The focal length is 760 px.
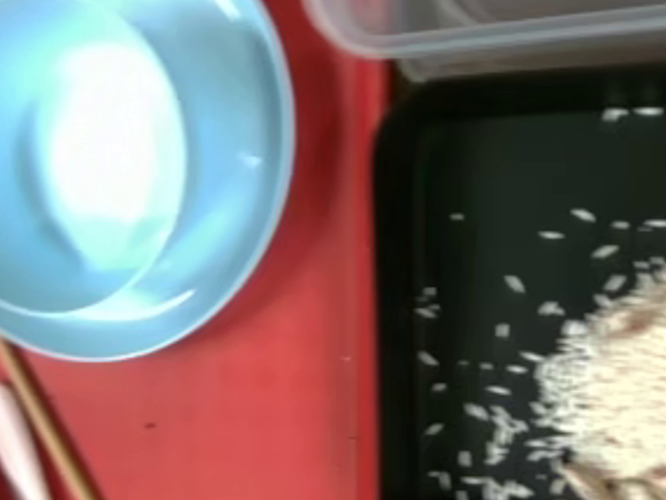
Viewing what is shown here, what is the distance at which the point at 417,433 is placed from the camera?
0.984 ft

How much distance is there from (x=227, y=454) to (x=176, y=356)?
0.158 ft

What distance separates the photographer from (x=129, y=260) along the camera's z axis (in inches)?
12.65

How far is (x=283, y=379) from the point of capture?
0.31 metres

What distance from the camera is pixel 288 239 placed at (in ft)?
1.01

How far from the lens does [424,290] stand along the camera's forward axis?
29.5cm

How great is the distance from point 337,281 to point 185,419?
3.65 inches

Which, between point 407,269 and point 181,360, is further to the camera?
point 181,360

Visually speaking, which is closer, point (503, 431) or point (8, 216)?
point (503, 431)

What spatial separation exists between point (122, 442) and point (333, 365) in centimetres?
10.6

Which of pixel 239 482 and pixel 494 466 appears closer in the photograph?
pixel 494 466

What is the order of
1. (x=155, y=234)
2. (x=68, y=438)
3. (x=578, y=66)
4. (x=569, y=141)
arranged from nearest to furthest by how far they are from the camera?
(x=578, y=66), (x=569, y=141), (x=155, y=234), (x=68, y=438)

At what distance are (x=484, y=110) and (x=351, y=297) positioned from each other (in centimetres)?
8.7

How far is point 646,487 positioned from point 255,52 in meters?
0.21

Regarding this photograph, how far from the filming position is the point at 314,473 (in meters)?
0.31

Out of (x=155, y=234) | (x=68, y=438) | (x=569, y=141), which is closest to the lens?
(x=569, y=141)

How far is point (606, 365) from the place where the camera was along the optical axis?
27.9 centimetres

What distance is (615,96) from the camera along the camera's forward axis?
271mm

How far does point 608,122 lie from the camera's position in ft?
0.90

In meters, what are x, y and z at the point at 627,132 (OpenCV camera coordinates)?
(0.102, -0.041, 0.273)

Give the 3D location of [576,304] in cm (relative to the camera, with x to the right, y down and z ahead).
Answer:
(8.8, 2.0, 28.2)

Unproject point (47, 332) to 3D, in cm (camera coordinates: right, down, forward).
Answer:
(-12.5, 3.6, 32.3)

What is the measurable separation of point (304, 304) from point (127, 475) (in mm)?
118
